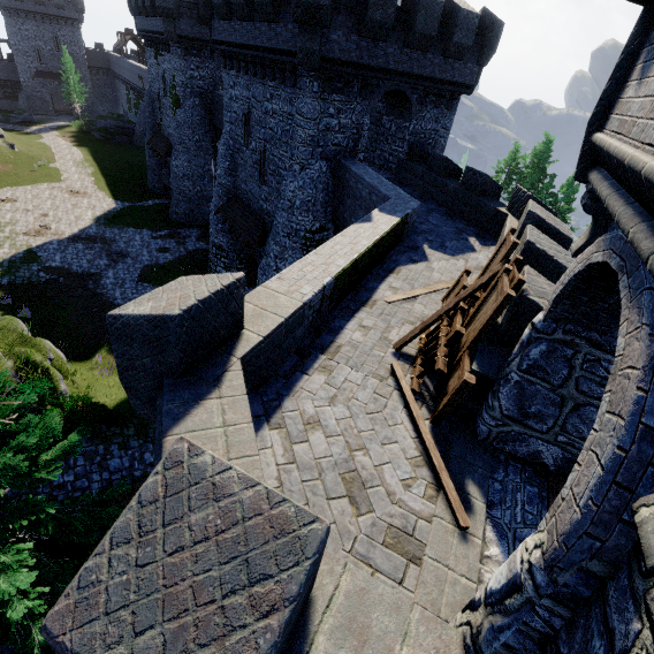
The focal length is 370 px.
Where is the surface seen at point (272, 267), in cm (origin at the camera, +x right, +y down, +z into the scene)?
(-289, -317, 1941)

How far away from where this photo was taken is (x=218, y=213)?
951 inches

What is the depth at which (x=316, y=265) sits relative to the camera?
7.92 metres

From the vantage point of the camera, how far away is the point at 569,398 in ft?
16.3

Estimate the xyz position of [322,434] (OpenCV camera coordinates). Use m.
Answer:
(-0.06, 1.62, 5.66)

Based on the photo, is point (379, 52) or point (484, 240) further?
point (379, 52)

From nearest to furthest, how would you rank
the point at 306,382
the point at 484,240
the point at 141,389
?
the point at 141,389, the point at 306,382, the point at 484,240

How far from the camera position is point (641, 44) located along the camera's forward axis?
377 centimetres

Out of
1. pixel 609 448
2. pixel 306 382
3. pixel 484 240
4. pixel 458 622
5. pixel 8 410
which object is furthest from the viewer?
pixel 484 240

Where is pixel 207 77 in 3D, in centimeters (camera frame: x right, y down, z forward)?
(-977, -2049, 2943)

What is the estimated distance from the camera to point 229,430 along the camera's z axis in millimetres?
4252

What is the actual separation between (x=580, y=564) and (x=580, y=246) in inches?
147

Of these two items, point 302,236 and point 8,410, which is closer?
point 8,410

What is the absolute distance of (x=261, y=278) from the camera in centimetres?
2058

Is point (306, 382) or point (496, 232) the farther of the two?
point (496, 232)

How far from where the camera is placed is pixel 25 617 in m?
8.99

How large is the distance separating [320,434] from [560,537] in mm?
3765

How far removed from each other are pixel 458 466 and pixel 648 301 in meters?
3.96

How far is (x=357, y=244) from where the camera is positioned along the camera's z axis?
9.18 meters

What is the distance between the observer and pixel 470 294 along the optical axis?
7557 mm

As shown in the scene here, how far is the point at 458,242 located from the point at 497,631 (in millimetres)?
12462

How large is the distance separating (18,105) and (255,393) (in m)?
82.7

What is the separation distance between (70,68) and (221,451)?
75.9 meters
